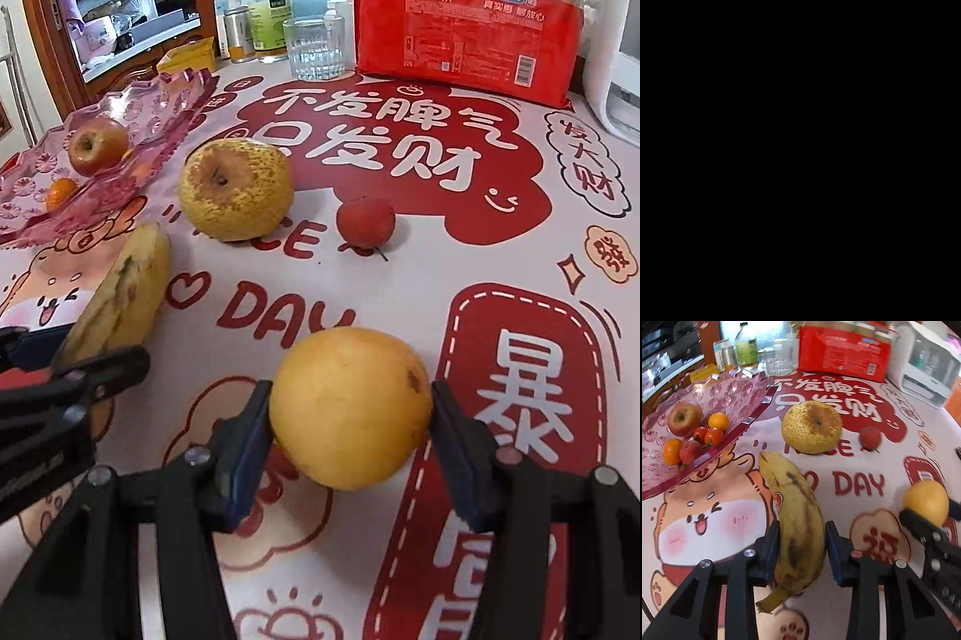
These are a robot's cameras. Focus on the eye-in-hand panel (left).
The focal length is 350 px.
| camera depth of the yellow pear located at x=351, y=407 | 8.6 centimetres |
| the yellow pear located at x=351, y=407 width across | 4.7 centimetres |
